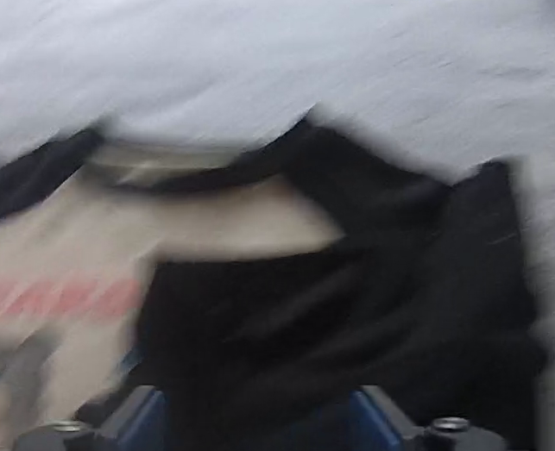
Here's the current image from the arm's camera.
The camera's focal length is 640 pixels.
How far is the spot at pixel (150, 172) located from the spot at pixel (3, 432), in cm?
The distance is about 18.5 cm.
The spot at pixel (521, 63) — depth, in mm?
Close to 484 mm.
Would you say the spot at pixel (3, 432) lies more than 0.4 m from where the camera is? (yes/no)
No.
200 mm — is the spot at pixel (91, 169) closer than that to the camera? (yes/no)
No.
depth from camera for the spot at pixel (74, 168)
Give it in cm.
Depth: 38.0 cm.
